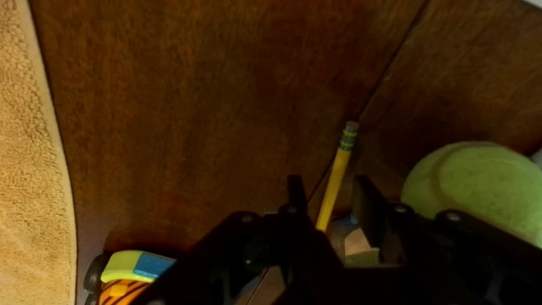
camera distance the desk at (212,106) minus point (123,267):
-2.2 inches
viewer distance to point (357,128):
6.4 inches
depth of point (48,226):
8.8 inches
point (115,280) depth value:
8.6 inches
